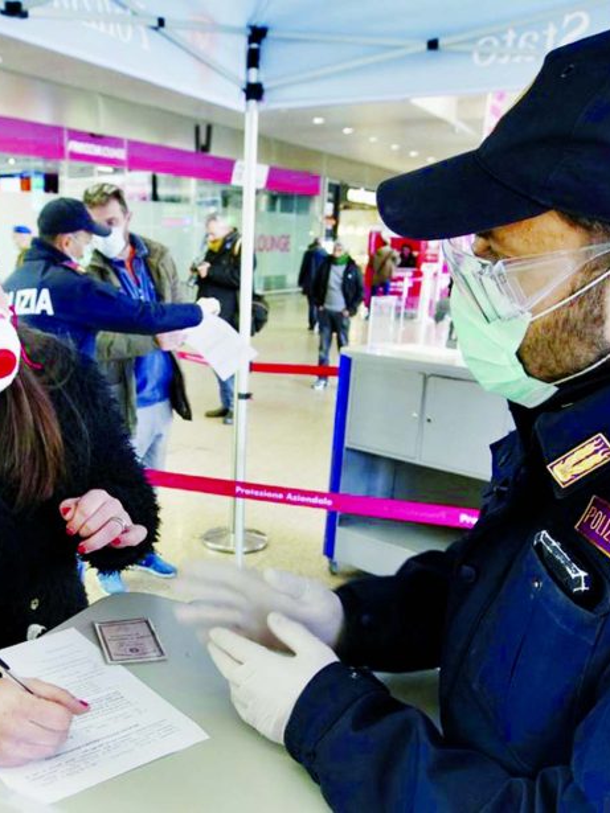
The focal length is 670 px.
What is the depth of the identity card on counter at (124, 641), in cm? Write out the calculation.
Edges: (97, 641), (159, 641)
Actual span ≈ 10.5 cm
Span in the image = 159 - 97 = 62 px
Distance from the camera = focal length · actual span / span in the image = 670 · 10.5 / 62 = 113.5 cm
